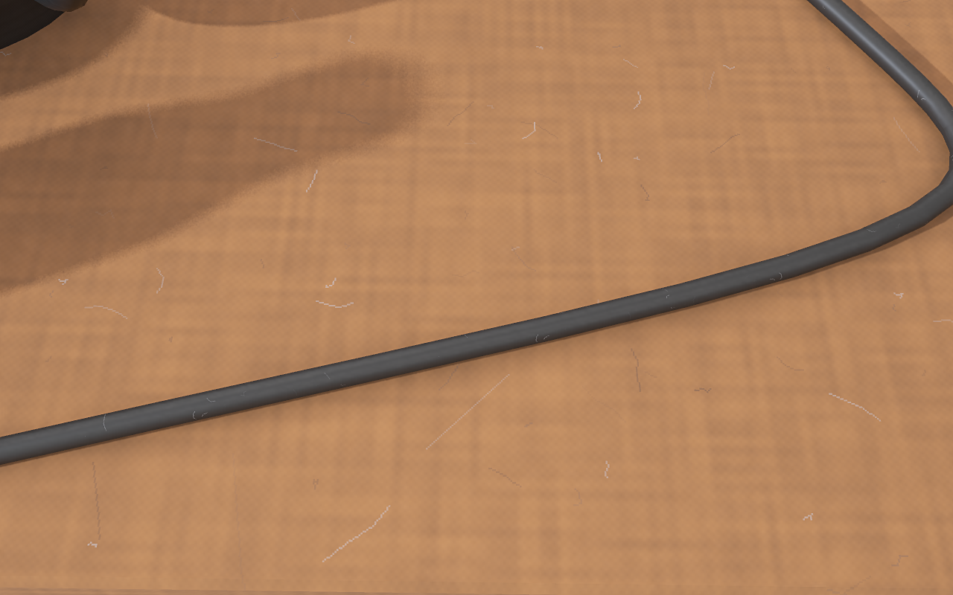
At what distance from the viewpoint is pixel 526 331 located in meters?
0.224

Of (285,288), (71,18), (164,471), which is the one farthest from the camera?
(71,18)

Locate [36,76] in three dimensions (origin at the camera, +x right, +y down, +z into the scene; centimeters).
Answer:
(-12.6, -6.3, 26.9)

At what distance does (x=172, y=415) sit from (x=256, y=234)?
0.054 m

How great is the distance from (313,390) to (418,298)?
0.118ft

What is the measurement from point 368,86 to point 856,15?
146 mm

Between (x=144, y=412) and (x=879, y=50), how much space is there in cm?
22.3

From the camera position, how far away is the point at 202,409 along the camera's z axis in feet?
0.701

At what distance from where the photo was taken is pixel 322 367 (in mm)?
219

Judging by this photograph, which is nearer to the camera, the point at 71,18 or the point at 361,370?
the point at 361,370

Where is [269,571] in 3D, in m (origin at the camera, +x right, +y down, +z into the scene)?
(-0.045, 0.059, 0.201)

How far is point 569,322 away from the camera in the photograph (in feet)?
0.740

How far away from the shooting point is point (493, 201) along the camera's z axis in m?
0.250

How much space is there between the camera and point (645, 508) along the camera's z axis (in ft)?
0.687

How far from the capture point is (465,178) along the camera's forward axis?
0.254m

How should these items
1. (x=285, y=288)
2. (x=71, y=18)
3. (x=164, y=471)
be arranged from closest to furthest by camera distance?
(x=164, y=471) < (x=285, y=288) < (x=71, y=18)

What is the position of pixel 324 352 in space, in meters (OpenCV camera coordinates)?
(-0.037, 0.013, 0.227)

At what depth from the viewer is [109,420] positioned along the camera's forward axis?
0.211m

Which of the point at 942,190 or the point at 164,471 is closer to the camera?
the point at 164,471

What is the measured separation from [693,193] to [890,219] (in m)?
0.050

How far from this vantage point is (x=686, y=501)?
0.210 meters

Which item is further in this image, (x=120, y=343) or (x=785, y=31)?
(x=785, y=31)

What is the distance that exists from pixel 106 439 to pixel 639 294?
129 millimetres
